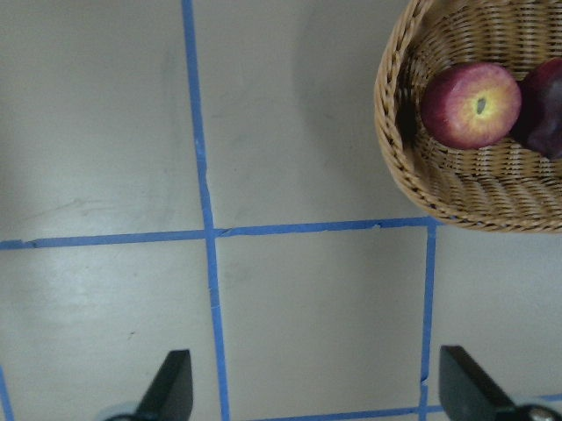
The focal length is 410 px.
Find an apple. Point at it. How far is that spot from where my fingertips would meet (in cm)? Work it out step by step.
Where the fingertips would meet: pixel (312, 357), depth: about 16.0 cm
Apple: pixel (471, 101), depth: about 33.0 cm
Forward = object depth - fingertip depth = 33.0 - 16.0 = 17.0 cm
Right of the fingertips: about 14.1 cm
Down from the fingertips: about -14.6 cm
Straight-line distance = sqrt(forward^2 + right^2 + down^2) = sqrt(17.0^2 + 14.1^2 + (-14.6)^2) = 26.5 cm
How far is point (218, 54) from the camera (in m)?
0.382
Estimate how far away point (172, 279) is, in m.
0.434
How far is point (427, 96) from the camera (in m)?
0.361
